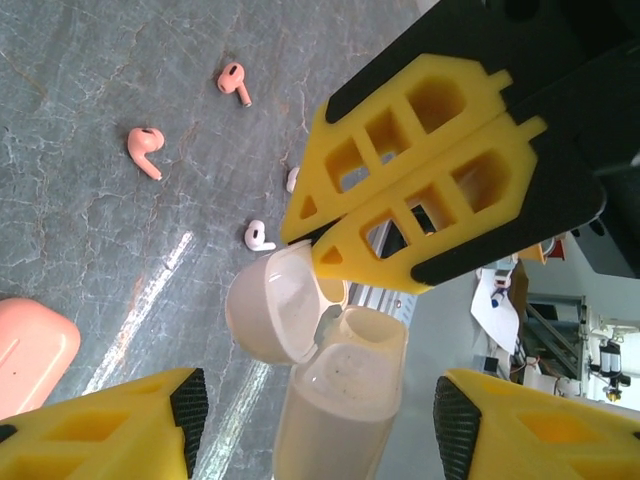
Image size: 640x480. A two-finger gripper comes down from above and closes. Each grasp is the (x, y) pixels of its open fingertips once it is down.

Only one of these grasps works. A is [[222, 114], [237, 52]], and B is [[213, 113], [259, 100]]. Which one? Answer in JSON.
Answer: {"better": "A", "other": "slips"}

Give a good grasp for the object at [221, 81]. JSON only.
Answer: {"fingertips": [[222, 114], [237, 53]]}

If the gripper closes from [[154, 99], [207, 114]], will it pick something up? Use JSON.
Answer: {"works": false, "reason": "misses"}

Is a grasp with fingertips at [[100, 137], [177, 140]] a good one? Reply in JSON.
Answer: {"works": true}

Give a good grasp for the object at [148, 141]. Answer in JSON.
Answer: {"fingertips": [[99, 140], [179, 146]]}

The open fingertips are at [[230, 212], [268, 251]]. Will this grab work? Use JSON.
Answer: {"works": false, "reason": "slips"}

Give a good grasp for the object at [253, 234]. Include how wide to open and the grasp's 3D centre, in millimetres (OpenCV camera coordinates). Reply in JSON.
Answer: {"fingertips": [[243, 260], [263, 214]], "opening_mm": 42, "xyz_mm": [-48, -4, 310]}

